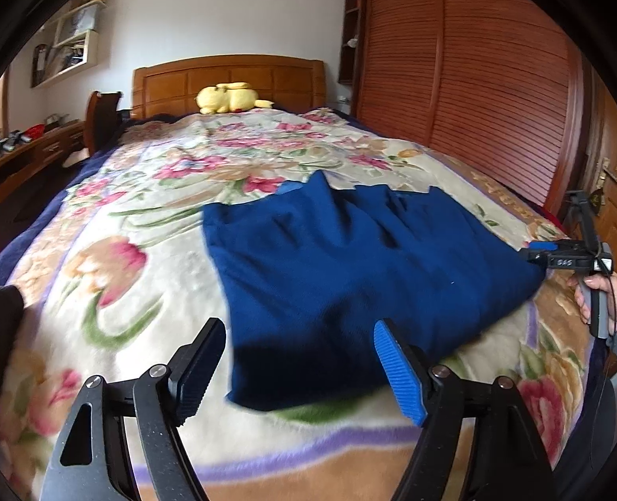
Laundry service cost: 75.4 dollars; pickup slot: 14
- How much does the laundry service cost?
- 75.4 dollars
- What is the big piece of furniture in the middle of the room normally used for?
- Sleeping or resting
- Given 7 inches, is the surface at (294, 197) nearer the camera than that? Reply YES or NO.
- NO
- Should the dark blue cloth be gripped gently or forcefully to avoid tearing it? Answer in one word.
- Gently
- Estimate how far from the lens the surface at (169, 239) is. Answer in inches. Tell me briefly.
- Somewhere near 11.1 inches.
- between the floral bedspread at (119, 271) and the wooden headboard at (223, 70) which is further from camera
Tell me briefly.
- The wooden headboard is more distant.
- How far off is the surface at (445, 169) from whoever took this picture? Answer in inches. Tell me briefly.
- About 24.0 inches.
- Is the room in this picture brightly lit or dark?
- Brightly lit
